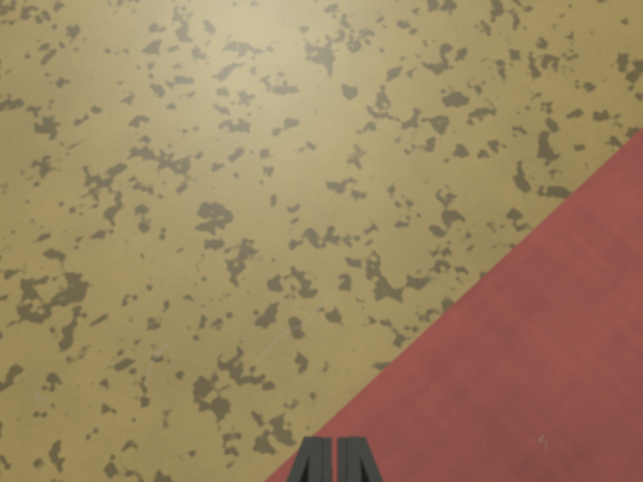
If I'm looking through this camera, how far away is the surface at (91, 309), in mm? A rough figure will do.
217 millimeters
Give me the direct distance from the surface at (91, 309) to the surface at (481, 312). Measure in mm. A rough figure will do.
101 millimeters
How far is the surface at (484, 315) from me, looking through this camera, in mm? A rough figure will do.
214 millimeters
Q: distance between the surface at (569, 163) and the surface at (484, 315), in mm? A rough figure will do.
52 millimeters
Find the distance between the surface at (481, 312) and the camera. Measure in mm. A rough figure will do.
214 millimeters
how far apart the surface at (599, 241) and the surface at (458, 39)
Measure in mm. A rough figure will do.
74 millimeters
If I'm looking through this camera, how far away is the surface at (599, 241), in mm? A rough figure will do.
221 millimeters
